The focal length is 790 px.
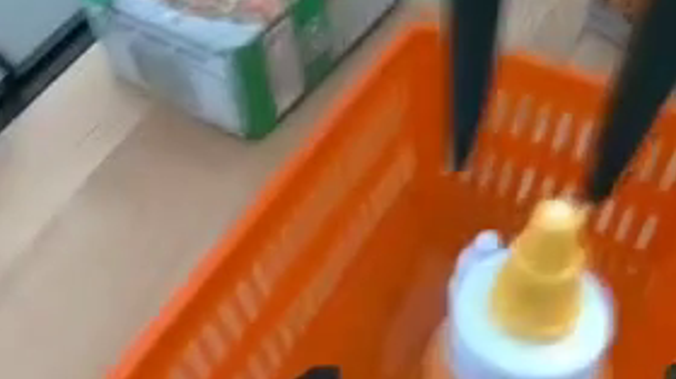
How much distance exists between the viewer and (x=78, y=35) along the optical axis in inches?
13.69

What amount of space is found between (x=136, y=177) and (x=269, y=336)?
101mm

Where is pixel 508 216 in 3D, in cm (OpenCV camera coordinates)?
(5.9, 0.9, 26.4)

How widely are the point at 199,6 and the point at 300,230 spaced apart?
103 mm

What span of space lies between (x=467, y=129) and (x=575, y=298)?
34mm

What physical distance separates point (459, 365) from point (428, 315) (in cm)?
11.5

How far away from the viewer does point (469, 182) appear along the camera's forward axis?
26.7 cm

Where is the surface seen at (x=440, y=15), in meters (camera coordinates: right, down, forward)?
(0.046, -0.075, 0.345)

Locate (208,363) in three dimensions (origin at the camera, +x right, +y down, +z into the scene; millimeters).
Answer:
(-31, 43, 195)

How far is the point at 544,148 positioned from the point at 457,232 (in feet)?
0.136

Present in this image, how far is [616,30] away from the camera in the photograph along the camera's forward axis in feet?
1.043

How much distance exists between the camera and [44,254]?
269 millimetres

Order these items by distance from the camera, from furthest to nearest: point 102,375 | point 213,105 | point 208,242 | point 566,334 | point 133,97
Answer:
point 133,97
point 213,105
point 208,242
point 102,375
point 566,334

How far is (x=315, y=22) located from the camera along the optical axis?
11.61 inches

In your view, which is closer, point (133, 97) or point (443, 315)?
point (443, 315)

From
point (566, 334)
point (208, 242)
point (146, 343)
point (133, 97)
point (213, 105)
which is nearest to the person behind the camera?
point (566, 334)

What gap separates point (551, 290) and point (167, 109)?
0.224 meters

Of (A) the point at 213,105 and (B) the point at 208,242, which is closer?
(B) the point at 208,242

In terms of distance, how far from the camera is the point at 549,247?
0.112 metres

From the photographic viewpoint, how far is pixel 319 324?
23.6 cm

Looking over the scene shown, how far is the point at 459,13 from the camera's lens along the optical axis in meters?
0.131

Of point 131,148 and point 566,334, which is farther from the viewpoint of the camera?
point 131,148

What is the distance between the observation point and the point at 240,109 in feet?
0.936
